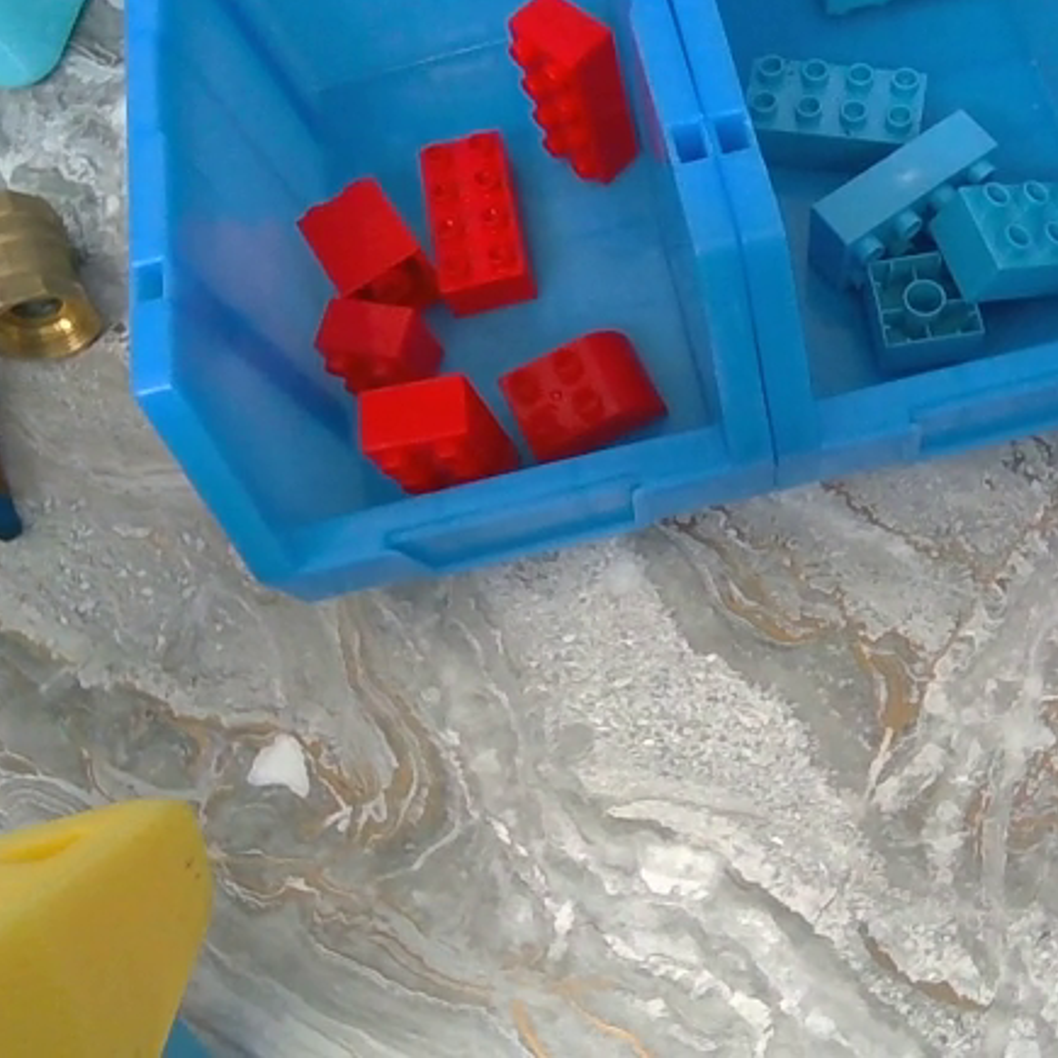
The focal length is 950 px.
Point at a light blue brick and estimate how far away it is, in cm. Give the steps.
Location: (867, 220)
Edges: (811, 262), (991, 137)
Apparent size = √((991 − 811)² + (262 − 137)²) = 219 px
True size ≈ 7.1 cm
Depth = focal length × true size / apparent size = 950 × 7.1 / 219 = 30.8 cm
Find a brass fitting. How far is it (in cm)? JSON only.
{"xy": [25, 302], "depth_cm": 35.8}
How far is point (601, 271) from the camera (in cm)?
35.1
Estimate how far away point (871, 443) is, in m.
0.268
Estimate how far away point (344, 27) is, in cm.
36.8
